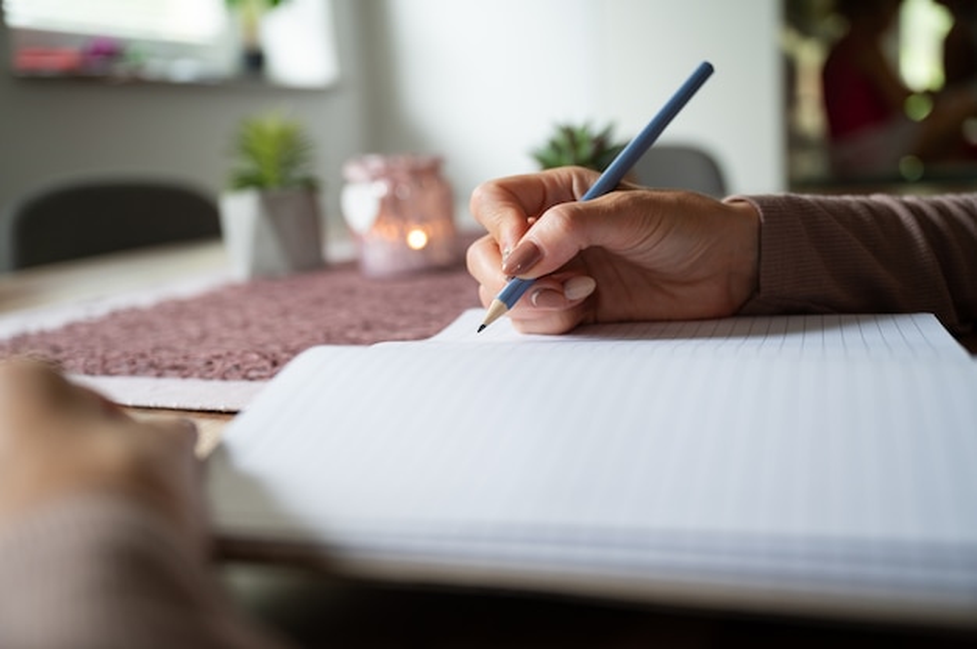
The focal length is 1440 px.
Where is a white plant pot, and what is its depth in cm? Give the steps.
Location: (272, 231)
Opposite edges: (220, 225), (322, 237)
Apparent size = √((322 − 220)² + (237 − 225)²) = 103 px
True size ≈ 7.4 cm
Distance from the camera = focal length × true size ÷ apparent size = 1440 × 7.4 ÷ 103 = 103.5 cm
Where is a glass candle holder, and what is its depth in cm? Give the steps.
Location: (400, 214)
Opposite edges: (369, 156), (429, 269)
Apparent size = √((429 − 369)² + (269 − 156)²) = 128 px
True size ≈ 9.1 cm
Distance from the camera = focal length × true size ÷ apparent size = 1440 × 9.1 ÷ 128 = 102.4 cm
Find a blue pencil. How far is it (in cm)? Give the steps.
Location: (612, 177)
Opposite edges: (478, 329), (709, 64)
Apparent size = √((709 − 478)² + (329 − 64)²) = 352 px
True size ≈ 16.8 cm
Distance from the camera = focal length × true size ÷ apparent size = 1440 × 16.8 ÷ 352 = 68.7 cm
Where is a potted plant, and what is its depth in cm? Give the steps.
Location: (272, 200)
Opposite edges: (270, 113), (273, 275)
Apparent size = √((273 − 270)² + (275 − 113)²) = 162 px
True size ≈ 11.9 cm
Distance from the camera = focal length × true size ÷ apparent size = 1440 × 11.9 ÷ 162 = 105.8 cm
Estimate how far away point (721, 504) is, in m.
0.480
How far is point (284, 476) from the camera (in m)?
0.512
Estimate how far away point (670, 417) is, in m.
0.517
